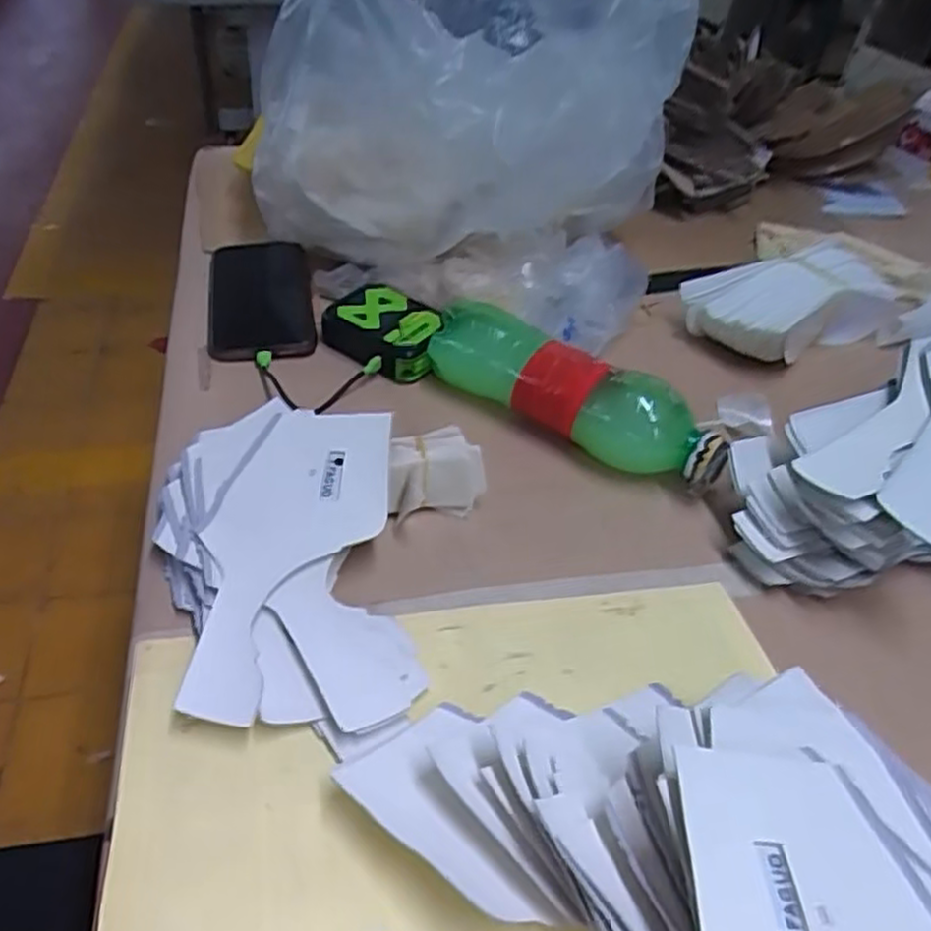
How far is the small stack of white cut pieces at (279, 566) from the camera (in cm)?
40.7
